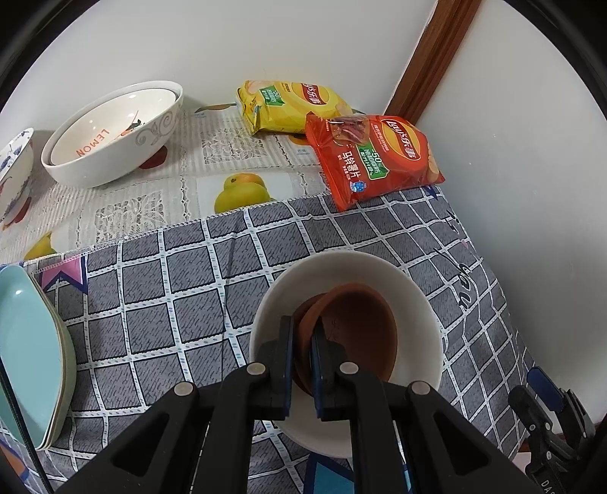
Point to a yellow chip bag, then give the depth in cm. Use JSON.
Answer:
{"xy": [288, 106], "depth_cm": 24.8}

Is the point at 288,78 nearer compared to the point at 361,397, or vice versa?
the point at 361,397

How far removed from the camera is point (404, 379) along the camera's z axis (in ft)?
0.436

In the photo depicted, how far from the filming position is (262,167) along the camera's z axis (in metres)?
0.245

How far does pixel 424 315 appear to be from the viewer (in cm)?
14.1

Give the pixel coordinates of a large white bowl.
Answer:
[114, 133]

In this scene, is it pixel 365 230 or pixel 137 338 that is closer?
pixel 137 338

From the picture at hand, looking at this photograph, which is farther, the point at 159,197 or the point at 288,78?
the point at 288,78

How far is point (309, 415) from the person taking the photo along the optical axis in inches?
4.27

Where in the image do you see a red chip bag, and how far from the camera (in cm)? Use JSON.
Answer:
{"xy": [372, 156], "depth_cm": 22.1}

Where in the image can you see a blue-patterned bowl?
(13, 171)

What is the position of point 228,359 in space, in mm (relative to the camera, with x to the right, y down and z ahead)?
(-50, 66, 149)

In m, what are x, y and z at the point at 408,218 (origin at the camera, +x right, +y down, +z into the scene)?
(0.130, -0.055, 0.257)

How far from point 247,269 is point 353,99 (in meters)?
0.435

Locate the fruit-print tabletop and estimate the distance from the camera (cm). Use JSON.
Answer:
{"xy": [152, 198], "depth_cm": 18.7}

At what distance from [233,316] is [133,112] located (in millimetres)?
325

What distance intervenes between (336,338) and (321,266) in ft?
0.144

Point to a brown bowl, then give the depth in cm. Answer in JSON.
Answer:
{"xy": [353, 331], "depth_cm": 13.6}

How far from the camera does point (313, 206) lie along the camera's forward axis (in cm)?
23.1

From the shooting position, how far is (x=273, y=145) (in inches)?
10.66

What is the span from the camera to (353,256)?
0.472 ft

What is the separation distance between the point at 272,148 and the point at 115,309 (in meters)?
0.249

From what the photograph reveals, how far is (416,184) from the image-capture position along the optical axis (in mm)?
269
